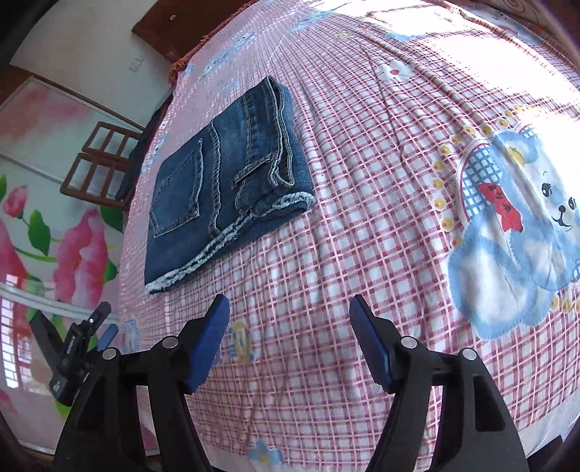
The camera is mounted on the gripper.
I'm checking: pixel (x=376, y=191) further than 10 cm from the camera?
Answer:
Yes.
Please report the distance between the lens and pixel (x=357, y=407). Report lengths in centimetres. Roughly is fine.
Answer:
12 cm.
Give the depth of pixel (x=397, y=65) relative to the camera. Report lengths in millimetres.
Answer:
172 mm.
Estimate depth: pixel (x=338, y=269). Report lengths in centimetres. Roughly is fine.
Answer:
16 cm.
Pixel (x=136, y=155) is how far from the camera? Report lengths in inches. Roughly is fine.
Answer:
40 in.
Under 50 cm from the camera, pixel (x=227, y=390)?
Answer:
Yes.
